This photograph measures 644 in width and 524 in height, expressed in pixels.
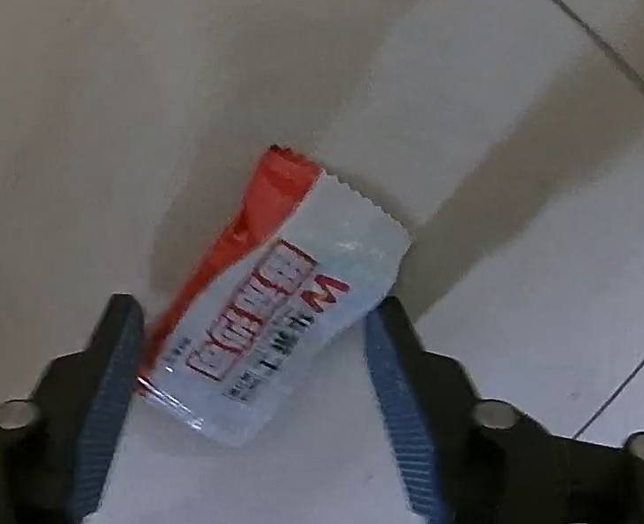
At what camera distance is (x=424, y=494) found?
7.5 centimetres

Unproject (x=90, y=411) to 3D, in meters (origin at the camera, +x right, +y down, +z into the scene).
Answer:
(-0.036, 0.025, 0.081)

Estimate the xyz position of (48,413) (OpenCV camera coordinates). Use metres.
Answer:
(-0.043, 0.026, 0.078)

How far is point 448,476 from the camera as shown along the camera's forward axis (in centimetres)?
7.0

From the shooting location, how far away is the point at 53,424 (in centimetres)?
7.5

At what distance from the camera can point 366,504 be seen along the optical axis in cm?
16.0

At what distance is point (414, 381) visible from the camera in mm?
94

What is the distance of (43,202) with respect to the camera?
12.8 centimetres

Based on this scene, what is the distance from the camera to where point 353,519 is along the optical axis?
16.2 centimetres

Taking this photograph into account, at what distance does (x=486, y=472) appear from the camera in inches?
2.81

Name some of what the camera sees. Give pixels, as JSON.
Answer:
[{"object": "red-and-white wrapper", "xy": [280, 301]}]
